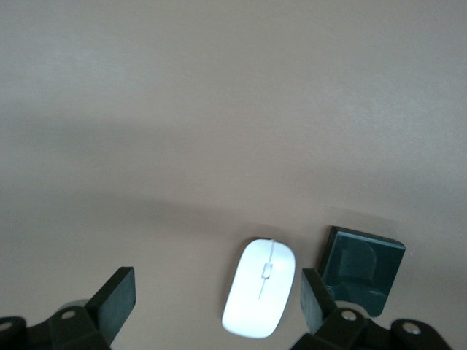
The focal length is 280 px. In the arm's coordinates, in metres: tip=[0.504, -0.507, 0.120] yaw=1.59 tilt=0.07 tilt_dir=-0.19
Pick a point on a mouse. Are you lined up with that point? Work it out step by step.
Mouse: pixel (263, 278)
Going straight down, the gripper lands at: (227, 219)
Error right in the image ≈ 0.036 m
Error up in the image ≈ -0.056 m
Image right, in the arm's axes = (cos(yaw), sin(yaw)) = (cos(1.59), sin(1.59)) = (-0.019, 1.000)
Image up, in the arm's axes = (-sin(yaw), cos(yaw)) = (-1.000, -0.019)
Move = error right × image right + error up × image up = 0.036 × (-0.019, 1.000) + (-0.056) × (-1.000, -0.019) = (0.055, 0.037) m
Goal = tip + move = (0.504, -0.507) + (0.055, 0.037) = (0.559, -0.470) m
Distance to move = √(0.055² + 0.037²) = 0.066 m
Lined up (within 0.02 m)? 0.066 ≥ 0.02, so no
